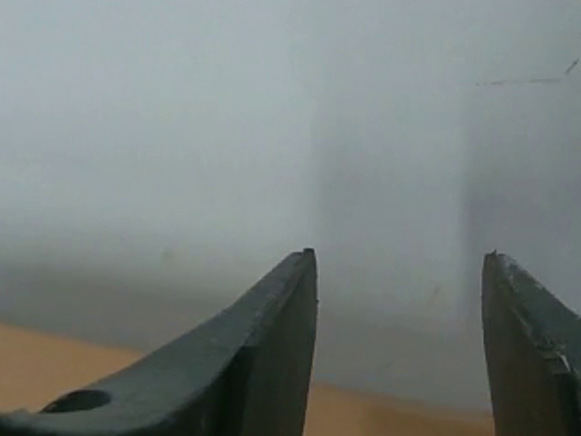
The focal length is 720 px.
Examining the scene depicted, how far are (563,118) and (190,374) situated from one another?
180mm

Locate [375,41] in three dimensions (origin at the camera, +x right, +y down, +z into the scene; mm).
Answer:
(32, -66, 265)

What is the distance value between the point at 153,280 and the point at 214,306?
32 millimetres

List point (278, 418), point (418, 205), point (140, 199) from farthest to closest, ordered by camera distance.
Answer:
point (140, 199)
point (418, 205)
point (278, 418)

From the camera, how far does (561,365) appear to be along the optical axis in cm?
8.4

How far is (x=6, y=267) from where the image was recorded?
0.35m

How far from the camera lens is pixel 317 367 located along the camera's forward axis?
0.26 meters

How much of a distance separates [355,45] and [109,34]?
12.1 centimetres

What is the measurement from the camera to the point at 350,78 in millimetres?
269

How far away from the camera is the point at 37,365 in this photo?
27.2 centimetres

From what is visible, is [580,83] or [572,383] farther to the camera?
[580,83]

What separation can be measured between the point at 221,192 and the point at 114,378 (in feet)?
0.68

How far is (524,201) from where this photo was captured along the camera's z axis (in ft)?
0.76

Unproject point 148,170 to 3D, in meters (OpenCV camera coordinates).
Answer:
(-0.059, -0.020, 0.314)

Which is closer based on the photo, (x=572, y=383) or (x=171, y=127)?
(x=572, y=383)

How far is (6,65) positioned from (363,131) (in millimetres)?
190

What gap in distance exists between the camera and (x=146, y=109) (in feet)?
1.04

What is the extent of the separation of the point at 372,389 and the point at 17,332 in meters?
0.13

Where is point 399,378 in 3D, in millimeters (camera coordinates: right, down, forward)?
(38, 55, 246)

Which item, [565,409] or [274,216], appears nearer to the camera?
[565,409]

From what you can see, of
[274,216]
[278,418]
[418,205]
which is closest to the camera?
[278,418]

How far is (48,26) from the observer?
349 millimetres

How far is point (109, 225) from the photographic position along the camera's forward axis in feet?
1.06
